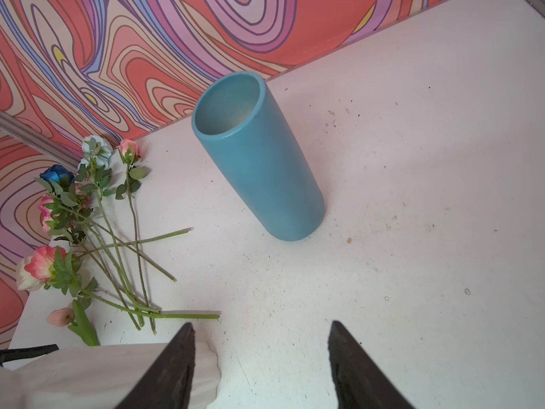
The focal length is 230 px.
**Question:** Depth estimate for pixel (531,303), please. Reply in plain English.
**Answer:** By my estimate, pixel (531,303) is 9 inches from the camera.

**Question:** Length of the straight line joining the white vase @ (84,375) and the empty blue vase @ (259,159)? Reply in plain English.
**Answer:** In the real scene, the white vase @ (84,375) and the empty blue vase @ (259,159) are separated by 9 inches, point to point.

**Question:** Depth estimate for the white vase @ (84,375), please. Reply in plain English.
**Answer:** In camera coordinates, the white vase @ (84,375) has a depth of 7 inches.

